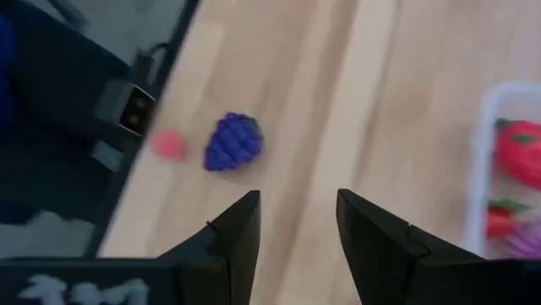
**Does the red fruit near 517,155 appear on the right-hand side relative to the gripper?**
Yes.

**Robot self-check: advance 20 cm in gripper direction; still short of the red fruit near 517,155?**
No.

